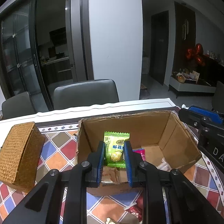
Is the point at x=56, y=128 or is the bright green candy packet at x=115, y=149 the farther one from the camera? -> point at x=56, y=128
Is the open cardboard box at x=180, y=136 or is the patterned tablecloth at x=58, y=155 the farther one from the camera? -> patterned tablecloth
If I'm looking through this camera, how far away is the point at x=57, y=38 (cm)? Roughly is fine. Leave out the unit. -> 242
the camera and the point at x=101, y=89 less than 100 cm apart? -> Yes
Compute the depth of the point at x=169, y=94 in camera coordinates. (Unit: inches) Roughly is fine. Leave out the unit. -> 85
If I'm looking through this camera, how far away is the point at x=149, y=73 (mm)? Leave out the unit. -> 3225
